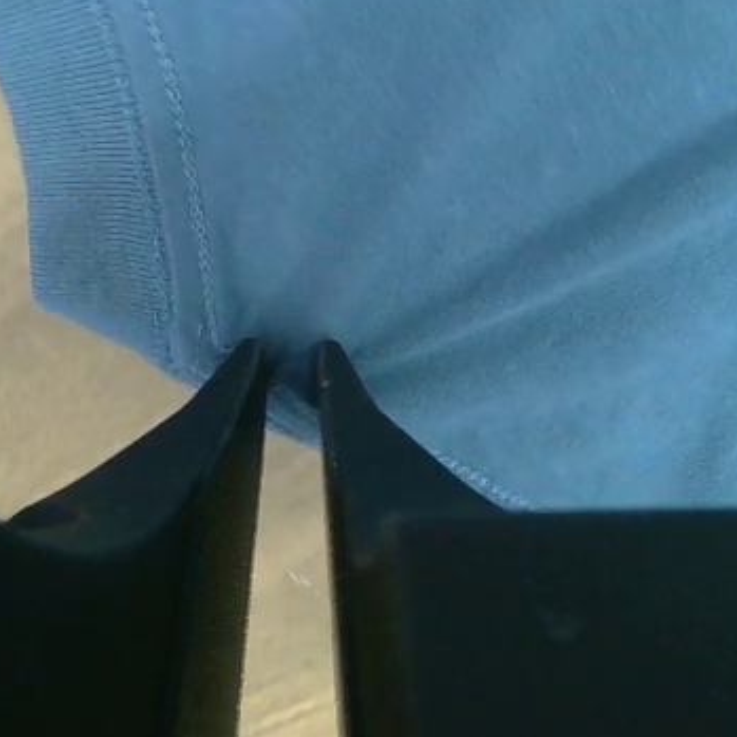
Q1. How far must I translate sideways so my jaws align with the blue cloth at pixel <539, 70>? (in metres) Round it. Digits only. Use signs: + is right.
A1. 0.04

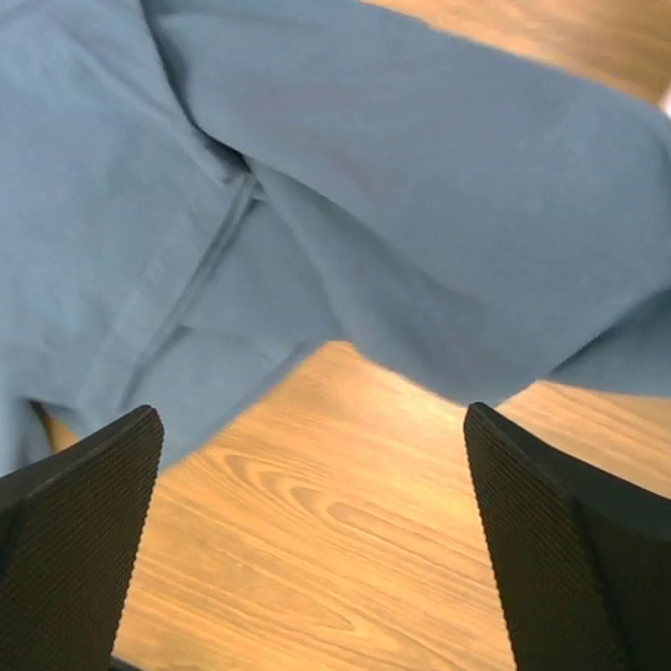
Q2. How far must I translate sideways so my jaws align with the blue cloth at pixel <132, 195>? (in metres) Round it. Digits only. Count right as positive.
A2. -0.09

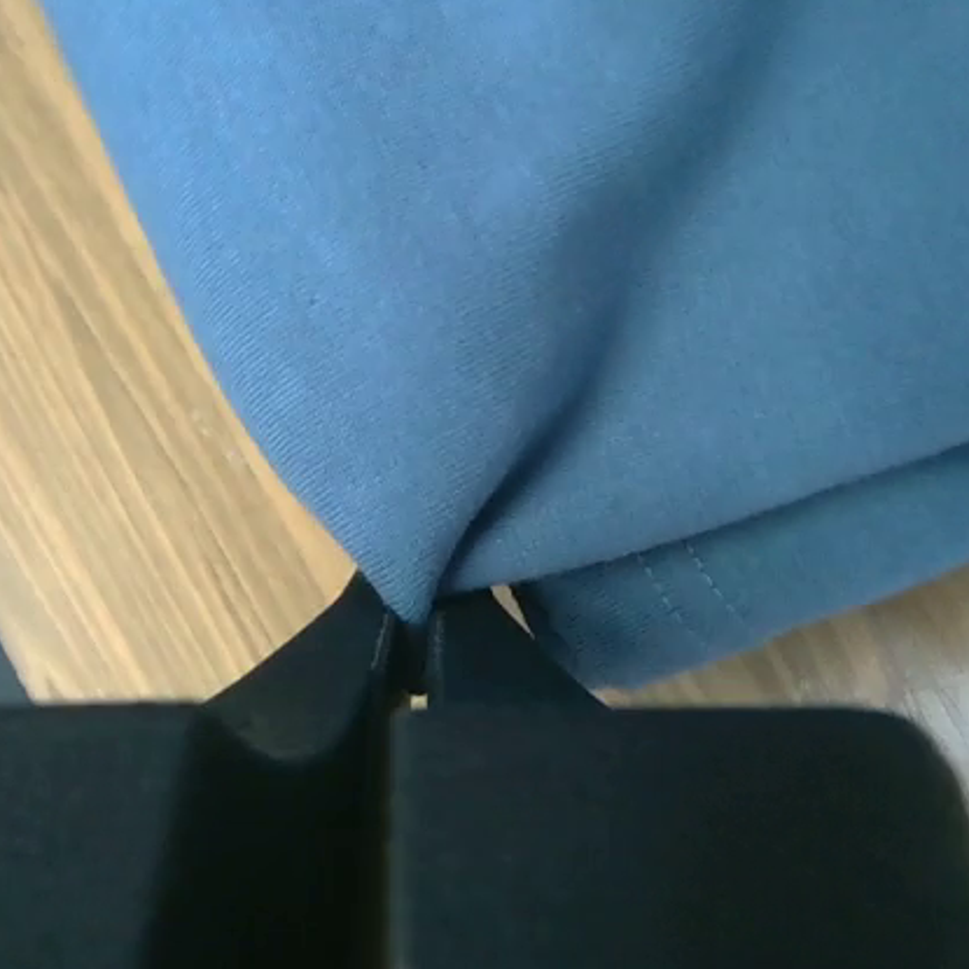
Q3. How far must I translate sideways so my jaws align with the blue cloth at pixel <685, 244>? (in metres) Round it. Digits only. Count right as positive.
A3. 0.03

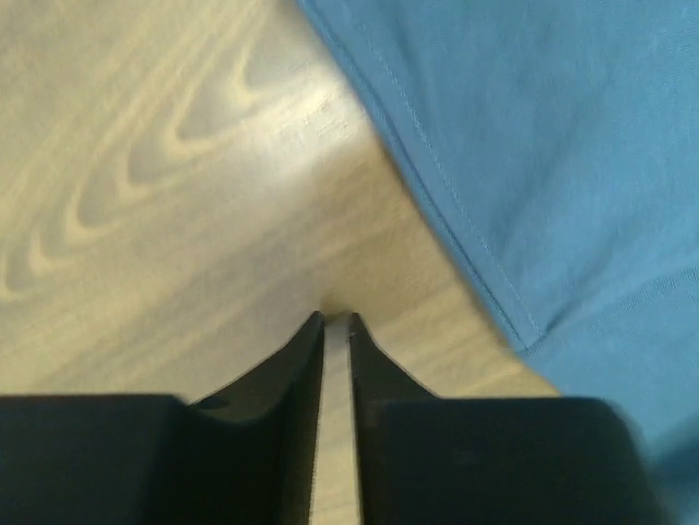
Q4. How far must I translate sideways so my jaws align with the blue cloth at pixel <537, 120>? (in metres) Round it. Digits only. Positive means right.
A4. 0.06

